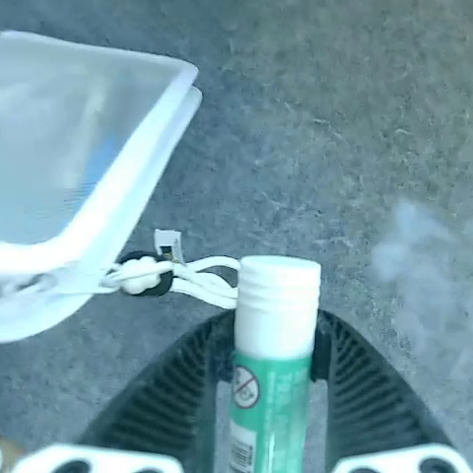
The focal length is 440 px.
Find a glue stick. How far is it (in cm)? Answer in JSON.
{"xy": [279, 286], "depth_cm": 11.2}
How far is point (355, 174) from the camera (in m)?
0.290
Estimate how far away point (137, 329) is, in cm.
28.7
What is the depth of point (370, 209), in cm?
28.8
